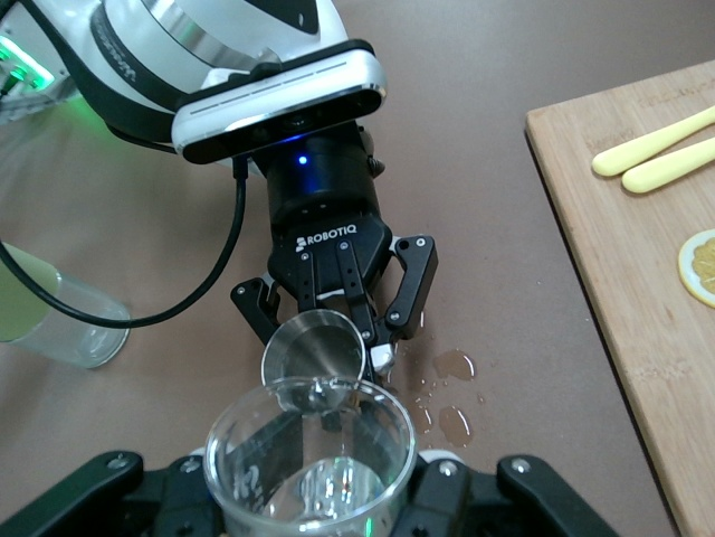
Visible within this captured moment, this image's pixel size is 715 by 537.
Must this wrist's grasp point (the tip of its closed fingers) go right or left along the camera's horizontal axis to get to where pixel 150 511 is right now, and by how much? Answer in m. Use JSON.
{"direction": "left", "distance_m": 0.037}

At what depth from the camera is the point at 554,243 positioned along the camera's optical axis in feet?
1.10

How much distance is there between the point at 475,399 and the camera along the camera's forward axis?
299 mm

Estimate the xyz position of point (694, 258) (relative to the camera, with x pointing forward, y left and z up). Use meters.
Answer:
(0.277, -0.216, 0.008)

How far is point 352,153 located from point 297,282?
89mm

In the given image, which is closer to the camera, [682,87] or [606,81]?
[682,87]

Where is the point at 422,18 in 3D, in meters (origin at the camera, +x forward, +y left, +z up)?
(0.514, -0.075, 0.302)

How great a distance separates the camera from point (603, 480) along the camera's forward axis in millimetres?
256

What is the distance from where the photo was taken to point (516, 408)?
0.947ft

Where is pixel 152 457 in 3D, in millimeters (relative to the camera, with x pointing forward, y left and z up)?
(353, 171, -153)

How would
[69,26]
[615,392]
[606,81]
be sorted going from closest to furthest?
[69,26], [615,392], [606,81]

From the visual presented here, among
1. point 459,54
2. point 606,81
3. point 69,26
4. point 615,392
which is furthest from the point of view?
point 459,54

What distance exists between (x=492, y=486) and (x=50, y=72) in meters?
0.88

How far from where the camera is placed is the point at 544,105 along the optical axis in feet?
1.30

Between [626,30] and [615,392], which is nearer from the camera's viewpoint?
[615,392]

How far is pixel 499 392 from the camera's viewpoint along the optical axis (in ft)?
0.97

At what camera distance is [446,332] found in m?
0.33

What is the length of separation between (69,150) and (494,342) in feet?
2.09

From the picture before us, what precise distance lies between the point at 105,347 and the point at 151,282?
0.250 ft

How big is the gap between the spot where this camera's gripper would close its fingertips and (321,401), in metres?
0.03

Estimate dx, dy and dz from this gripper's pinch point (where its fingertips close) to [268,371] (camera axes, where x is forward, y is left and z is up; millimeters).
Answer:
(43, 33, 11)

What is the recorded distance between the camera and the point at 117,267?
0.47 meters

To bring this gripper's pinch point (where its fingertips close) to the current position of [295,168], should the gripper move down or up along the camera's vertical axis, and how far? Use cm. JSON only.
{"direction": "up", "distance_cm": 12.2}

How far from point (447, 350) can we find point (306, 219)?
0.14m

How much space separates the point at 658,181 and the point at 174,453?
42.2cm

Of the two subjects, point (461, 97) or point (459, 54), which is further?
point (459, 54)

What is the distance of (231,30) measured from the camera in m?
0.23
